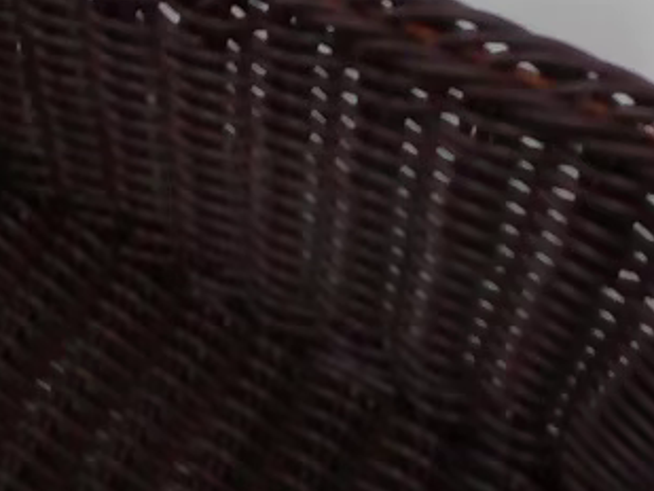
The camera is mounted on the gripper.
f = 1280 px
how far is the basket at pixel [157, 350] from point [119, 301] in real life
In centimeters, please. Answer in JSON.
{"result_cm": 2}
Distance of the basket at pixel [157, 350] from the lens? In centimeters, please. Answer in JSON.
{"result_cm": 33}
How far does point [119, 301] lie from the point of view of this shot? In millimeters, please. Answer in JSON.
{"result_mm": 334}
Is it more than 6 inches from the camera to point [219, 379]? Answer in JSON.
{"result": true}
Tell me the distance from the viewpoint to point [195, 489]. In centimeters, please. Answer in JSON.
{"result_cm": 31}
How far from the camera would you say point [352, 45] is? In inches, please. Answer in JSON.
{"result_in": 10}
